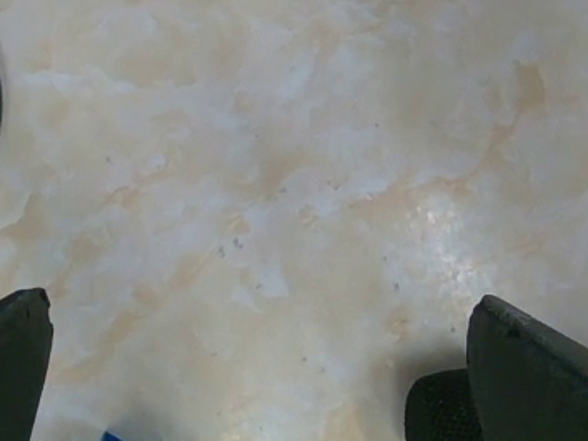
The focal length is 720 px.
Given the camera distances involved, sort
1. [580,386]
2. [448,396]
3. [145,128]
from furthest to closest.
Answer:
[145,128]
[448,396]
[580,386]

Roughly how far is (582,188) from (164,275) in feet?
0.585

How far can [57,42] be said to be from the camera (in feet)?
0.922

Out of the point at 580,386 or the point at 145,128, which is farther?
the point at 145,128

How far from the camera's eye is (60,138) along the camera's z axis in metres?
0.281

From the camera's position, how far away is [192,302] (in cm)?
28.7

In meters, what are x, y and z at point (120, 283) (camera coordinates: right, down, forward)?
(-0.069, 0.025, 0.283)

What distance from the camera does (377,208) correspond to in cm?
29.8

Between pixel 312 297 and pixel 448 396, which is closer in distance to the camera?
pixel 448 396

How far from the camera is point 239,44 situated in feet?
0.954

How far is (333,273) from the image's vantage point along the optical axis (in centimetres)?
29.5

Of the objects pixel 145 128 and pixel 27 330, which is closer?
pixel 27 330

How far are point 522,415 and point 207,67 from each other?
20.6 cm

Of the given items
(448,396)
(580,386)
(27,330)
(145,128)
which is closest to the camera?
(580,386)

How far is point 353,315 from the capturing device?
29.6 centimetres

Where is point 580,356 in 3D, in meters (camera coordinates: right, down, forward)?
(0.042, 0.020, 0.109)

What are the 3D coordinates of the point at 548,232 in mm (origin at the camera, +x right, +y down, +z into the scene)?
(106, 5, 308)

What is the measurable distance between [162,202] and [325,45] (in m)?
0.092

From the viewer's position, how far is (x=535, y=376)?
0.114 m

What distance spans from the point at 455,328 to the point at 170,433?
0.406 ft

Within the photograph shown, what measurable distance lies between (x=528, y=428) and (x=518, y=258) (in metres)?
0.198

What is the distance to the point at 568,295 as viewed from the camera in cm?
30.9

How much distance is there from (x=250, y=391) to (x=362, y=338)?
5.0 cm
